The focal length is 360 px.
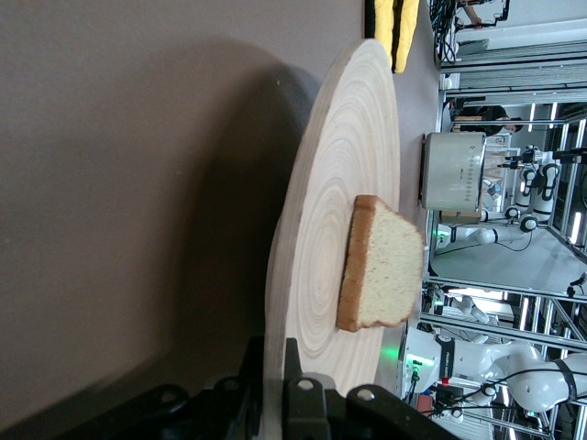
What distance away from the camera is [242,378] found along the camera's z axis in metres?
0.12

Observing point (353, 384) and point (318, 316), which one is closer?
point (318, 316)

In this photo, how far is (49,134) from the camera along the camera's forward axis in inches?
3.92

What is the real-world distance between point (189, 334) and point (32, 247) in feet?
0.27

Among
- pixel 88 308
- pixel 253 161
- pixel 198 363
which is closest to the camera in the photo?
pixel 88 308

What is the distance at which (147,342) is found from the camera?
0.459 ft

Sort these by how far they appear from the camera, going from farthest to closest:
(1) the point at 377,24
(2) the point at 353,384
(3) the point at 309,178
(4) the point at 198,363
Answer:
(1) the point at 377,24
(2) the point at 353,384
(4) the point at 198,363
(3) the point at 309,178

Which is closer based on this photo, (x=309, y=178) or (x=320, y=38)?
(x=309, y=178)

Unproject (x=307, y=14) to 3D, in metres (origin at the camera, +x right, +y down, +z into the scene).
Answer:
(0.008, -0.149, 0.250)

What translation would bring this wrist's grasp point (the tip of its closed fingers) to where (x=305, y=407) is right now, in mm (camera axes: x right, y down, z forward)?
(13, -8, -60)

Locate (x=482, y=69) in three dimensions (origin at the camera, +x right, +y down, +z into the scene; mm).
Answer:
(774, -644, 1462)

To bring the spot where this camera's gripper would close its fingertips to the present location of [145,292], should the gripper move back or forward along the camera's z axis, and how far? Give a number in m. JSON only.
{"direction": "back", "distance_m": 0.027}

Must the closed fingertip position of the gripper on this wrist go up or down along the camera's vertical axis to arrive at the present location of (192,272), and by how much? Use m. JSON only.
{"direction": "up", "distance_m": 0.040}

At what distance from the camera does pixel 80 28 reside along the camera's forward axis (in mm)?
105

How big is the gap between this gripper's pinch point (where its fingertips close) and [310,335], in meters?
0.08

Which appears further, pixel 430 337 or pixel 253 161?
pixel 430 337

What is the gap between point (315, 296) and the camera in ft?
0.79

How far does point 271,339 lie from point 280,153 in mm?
136

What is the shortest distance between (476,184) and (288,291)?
108.9 cm

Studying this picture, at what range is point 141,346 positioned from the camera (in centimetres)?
13.7

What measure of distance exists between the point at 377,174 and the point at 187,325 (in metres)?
0.22

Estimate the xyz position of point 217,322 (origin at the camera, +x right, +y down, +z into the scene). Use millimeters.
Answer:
(-41, 51, 183)

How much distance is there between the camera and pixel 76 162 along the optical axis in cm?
10.7

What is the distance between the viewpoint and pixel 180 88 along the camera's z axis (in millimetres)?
144

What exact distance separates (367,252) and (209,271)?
0.16 meters

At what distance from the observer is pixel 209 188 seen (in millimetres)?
167

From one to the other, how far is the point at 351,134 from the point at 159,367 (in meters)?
0.19
